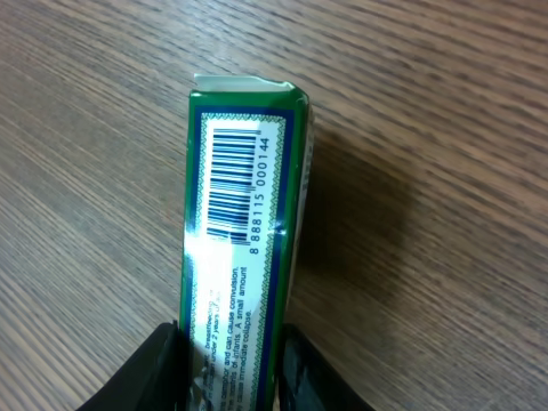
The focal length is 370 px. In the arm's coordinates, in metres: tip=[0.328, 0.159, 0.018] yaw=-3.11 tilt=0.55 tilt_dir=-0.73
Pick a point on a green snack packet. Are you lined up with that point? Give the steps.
Green snack packet: pixel (250, 114)
Where the gripper would land: (227, 340)
Offset right in the image ≈ 0.012 m
Offset up in the image ≈ 0.054 m
Image right, in the arm's axes = (cos(yaw), sin(yaw)) = (cos(-3.11), sin(-3.11)) = (-1.000, -0.032)
Image up, in the arm's axes = (-sin(yaw), cos(yaw)) = (0.032, -1.000)
Move = offset right × image right + offset up × image up = 0.012 × (-1.000, -0.032) + 0.054 × (0.032, -1.000) = (-0.010, -0.054) m
Target = tip + move = (0.328, 0.159) + (-0.010, -0.054) = (0.318, 0.105) m
Length of the move = √((-0.010)² + (-0.054)²) = 0.055 m
Lined up (within 0.02 m)? 0.055 ≥ 0.02, so no
